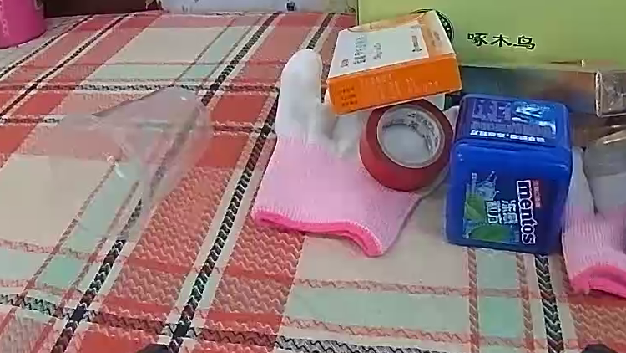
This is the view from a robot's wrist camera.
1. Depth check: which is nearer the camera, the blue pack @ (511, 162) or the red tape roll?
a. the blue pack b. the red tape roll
a.
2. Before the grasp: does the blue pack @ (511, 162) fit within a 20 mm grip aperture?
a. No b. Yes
a.
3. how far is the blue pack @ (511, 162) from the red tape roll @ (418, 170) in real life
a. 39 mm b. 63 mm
b.
